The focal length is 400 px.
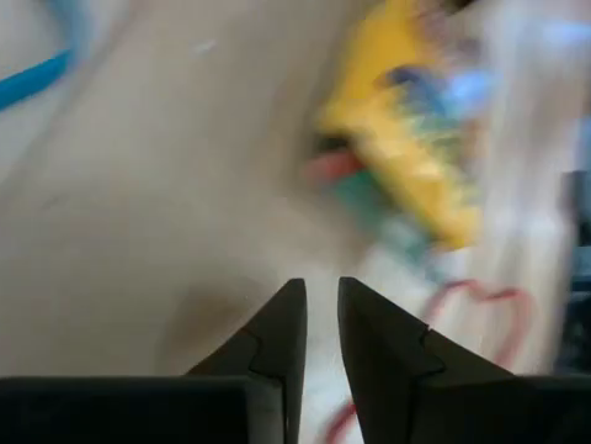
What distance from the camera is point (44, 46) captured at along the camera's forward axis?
0.262ft

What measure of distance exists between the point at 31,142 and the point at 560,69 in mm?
298

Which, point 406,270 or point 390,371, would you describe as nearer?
point 390,371

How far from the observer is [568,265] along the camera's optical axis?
0.851ft

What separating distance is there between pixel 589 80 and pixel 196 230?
1.072 feet

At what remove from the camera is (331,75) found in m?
0.130

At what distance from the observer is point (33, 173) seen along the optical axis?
0.078 m

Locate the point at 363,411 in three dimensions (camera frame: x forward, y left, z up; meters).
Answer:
(0.084, -0.014, -0.040)

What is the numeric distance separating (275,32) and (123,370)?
9.8 cm

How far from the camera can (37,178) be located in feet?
0.257

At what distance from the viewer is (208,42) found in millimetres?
103

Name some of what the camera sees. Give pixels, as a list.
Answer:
- box (404,147)

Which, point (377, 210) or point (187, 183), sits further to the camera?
point (377, 210)

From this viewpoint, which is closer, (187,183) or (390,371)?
(390,371)

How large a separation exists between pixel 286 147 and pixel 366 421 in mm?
75

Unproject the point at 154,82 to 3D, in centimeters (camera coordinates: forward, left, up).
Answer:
(9.4, 3.3, 3.3)

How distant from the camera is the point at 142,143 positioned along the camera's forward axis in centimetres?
9.1

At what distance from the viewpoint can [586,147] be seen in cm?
28.8
